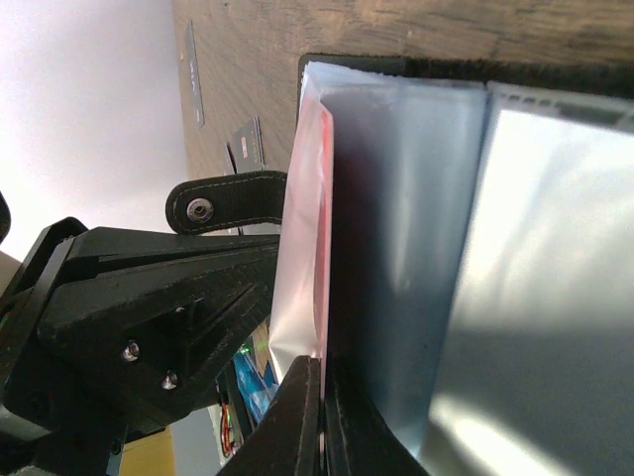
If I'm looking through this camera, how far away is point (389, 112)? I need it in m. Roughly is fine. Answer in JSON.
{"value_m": 0.07}
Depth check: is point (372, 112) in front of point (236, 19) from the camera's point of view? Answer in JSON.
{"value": true}
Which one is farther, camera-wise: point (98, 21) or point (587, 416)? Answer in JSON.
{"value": "point (98, 21)"}
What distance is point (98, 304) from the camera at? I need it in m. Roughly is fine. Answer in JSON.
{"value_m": 0.11}
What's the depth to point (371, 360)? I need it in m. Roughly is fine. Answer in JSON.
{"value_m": 0.09}
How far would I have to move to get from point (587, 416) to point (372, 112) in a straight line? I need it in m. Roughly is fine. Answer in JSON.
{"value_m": 0.06}
